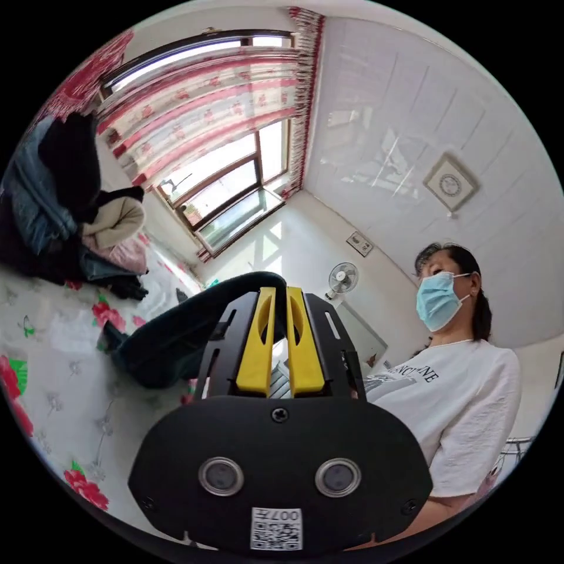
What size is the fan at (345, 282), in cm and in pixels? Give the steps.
Physical span ≈ 39.5 cm
Opposite edges: (329, 279), (356, 284)
Apparent span = √((356 − 329)² + (284 − 279)²) = 27 px
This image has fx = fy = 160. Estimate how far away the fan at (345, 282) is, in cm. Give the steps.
Depth = focal length × physical span ÷ apparent span = 160 × 39.5 ÷ 27 = 234.1 cm
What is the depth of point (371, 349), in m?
2.18
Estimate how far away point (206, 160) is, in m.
1.53
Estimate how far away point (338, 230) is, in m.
2.62
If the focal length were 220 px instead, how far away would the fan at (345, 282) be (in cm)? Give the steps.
Depth = focal length × physical span ÷ apparent span = 220 × 39.5 ÷ 27 = 321.9 cm
